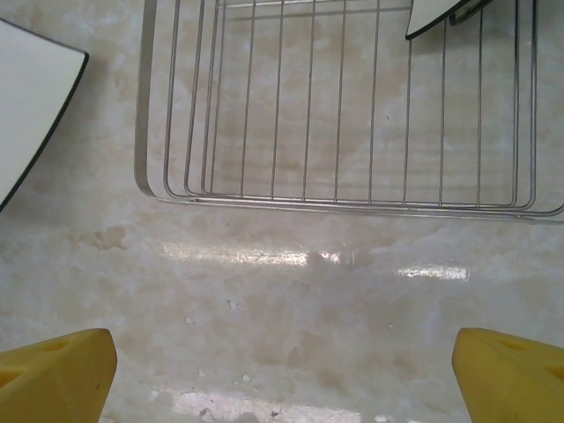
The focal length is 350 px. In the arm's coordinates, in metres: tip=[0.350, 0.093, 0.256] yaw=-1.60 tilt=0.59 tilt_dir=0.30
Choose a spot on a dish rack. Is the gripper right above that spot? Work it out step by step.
Dish rack: at (352, 204)
Going straight down, the gripper lands at: (336, 279)
Error right in the picture: about 0.017 m
Error up in the picture: about 0.072 m
Picture right, in the arm's axes = (cos(yaw), sin(yaw)) = (cos(-1.60), sin(-1.60)) = (-0.029, -1.000)
Picture up, in the arm's axes = (-sin(yaw), cos(yaw)) = (1.000, -0.029)
Move = error right * picture right + error up * picture up = 0.017 * (-0.029, -1.000) + 0.072 * (1.000, -0.029) = (0.072, -0.019) m
Goal = tip + move = (0.350, 0.093) + (0.072, -0.019) = (0.422, 0.074) m
Length of the move = sqrt(0.072^2 + (-0.019)^2) = 0.074 m
Lined up (within 0.02 m)? 0.074 >= 0.02, so no
